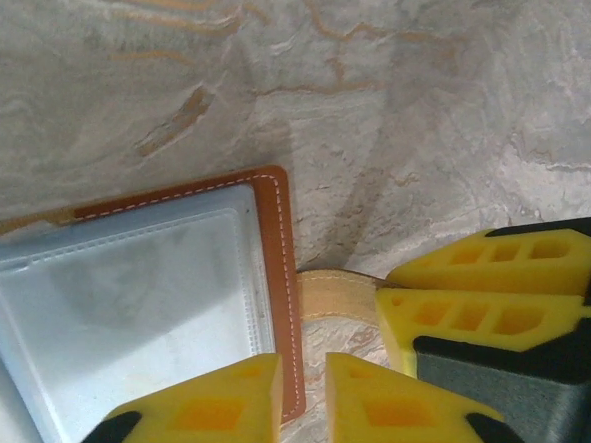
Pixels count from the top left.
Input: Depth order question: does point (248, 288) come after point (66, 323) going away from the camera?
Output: yes
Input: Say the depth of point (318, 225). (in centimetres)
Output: Looks like 13.8 centimetres.
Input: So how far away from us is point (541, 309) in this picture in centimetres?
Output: The camera is 9.0 centimetres from point (541, 309).
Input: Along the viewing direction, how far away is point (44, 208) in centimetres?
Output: It's 9.1 centimetres away.
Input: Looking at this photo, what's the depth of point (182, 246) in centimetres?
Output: About 9.8 centimetres.
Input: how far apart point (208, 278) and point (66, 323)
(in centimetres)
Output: ~3.4 centimetres
